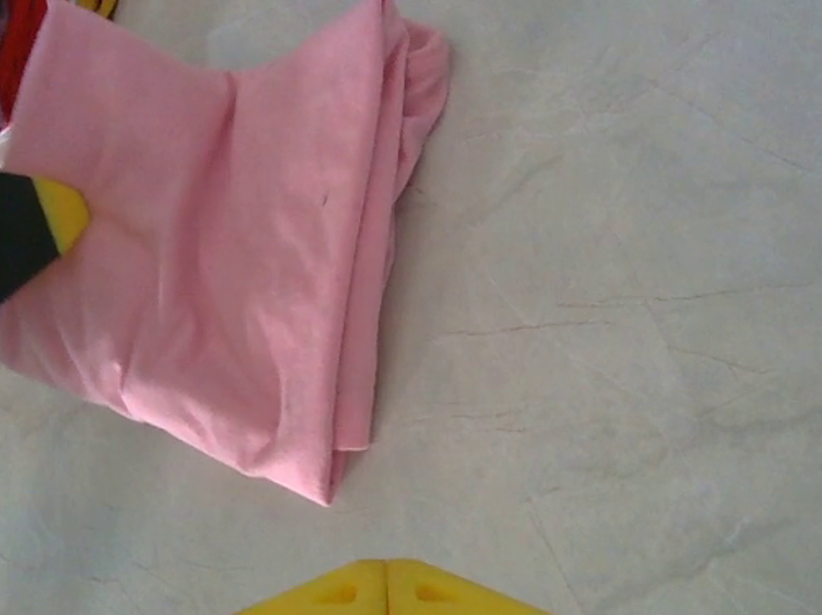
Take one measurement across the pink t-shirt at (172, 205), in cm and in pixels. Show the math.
Actual size ≈ 17.1 cm
Opposite edges: (4, 168), (391, 254)
Size in pixels = √((391 - 4)² + (254 - 168)²) = 396 px
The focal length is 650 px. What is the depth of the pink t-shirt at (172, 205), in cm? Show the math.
Depth = focal length · actual size / size in pixels = 650 · 17.1 / 396 = 28.1 cm
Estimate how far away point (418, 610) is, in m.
0.073
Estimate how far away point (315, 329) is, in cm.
25.3
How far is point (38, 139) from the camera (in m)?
0.276
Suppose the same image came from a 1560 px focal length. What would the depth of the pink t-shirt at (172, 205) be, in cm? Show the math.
Depth = focal length · actual size / size in pixels = 1560 · 17.1 / 396 = 67.4 cm
